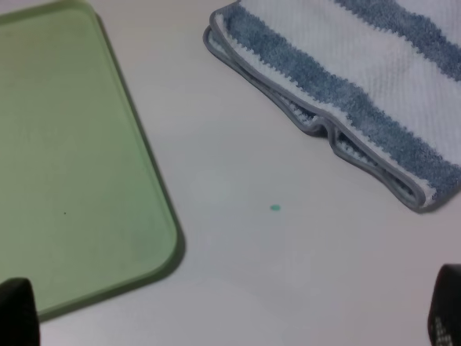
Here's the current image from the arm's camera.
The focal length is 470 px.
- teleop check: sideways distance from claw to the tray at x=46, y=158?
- left: 6.3 in
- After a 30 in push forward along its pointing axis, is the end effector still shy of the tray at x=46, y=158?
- no
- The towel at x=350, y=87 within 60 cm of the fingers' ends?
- yes
